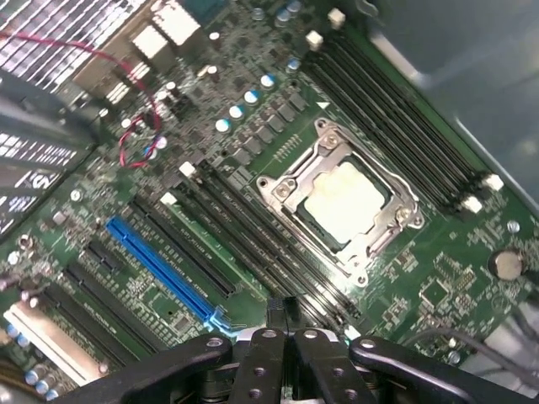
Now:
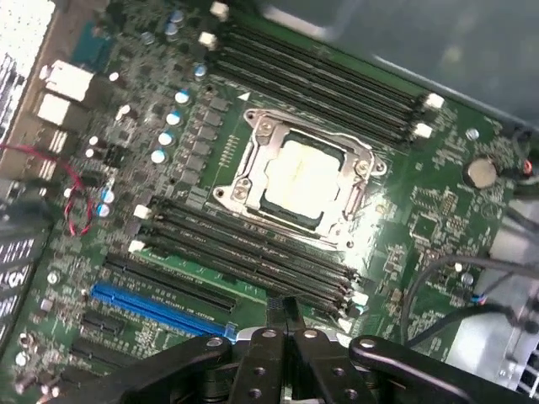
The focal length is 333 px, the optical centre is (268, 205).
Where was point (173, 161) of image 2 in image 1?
[232, 135]
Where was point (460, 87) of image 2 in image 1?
[520, 181]
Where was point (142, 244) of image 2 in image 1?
[174, 199]
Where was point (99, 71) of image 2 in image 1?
[202, 25]
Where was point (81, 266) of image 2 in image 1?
[106, 195]
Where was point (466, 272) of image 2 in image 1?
[456, 350]
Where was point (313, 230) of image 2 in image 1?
[334, 253]
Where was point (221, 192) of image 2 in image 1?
[264, 182]
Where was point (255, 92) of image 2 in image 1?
[334, 104]
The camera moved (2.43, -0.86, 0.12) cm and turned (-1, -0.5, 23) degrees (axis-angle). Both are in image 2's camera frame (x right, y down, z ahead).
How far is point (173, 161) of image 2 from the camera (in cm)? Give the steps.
Match in image 1: (232, 135)
Lens distortion: small
Without the rotation = (232, 135) rotated by (1, 0.5, -23) degrees = (209, 148)
Shift in x = 209 - 173 = 36 px
Pixels from centre = 209 - 268 = -59 px
Depth = (focal length * move right - pixels from centre * move ahead) / shift = (333 * 2.43 - (-59) * 0.12) / 36 = (809.19 - (-7.08)) / 36 = 816.27 / 36 = 22.7 cm
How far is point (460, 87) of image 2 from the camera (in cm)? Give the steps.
Match in image 1: (520, 181)
Lens distortion: small
Without the rotation = (520, 181) rotated by (1, 0.5, -23) degrees = (495, 77)
Shift in x = 495 - 460 = 35 px
Pixels from centre = 495 - 268 = 227 px
Depth = (focal length * move right - pixels from centre * move ahead) / shift = (333 * 2.43 - 227 * 0.12) / 35 = (809.19 - 27.24) / 35 = 781.95 / 35 = 22.3 cm
